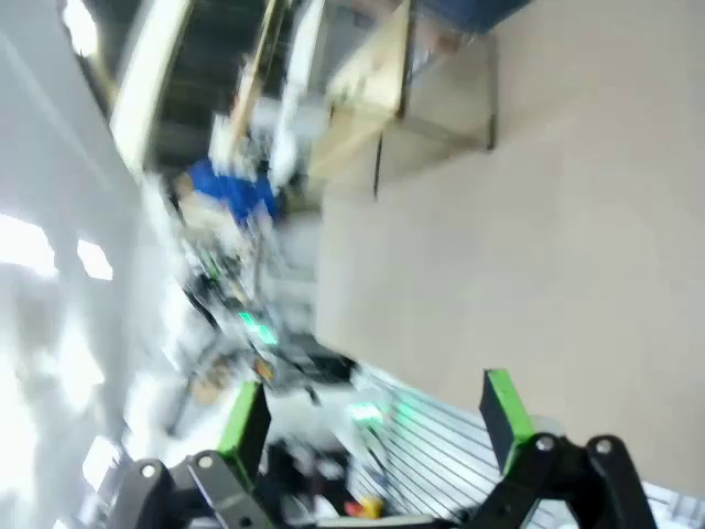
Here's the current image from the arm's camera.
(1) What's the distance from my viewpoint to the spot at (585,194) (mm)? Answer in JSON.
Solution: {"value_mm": 375}
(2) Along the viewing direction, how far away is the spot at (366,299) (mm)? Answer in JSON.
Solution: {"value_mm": 897}
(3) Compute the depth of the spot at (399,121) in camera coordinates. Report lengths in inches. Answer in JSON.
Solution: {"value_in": 18.9}
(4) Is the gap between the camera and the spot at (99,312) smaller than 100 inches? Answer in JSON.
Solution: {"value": false}
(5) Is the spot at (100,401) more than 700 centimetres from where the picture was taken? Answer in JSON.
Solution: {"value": false}
